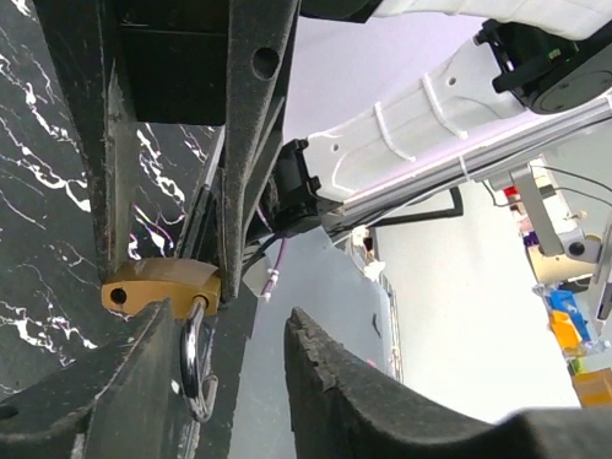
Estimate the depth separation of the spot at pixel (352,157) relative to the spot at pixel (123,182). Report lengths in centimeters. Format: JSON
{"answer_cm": 35.2}
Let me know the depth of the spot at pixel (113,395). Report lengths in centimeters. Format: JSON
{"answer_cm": 7.7}
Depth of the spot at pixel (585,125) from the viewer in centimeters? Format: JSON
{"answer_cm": 81.0}
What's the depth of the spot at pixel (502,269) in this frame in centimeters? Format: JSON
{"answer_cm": 294.3}
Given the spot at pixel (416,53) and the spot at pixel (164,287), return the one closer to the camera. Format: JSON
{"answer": "spot at pixel (164,287)"}
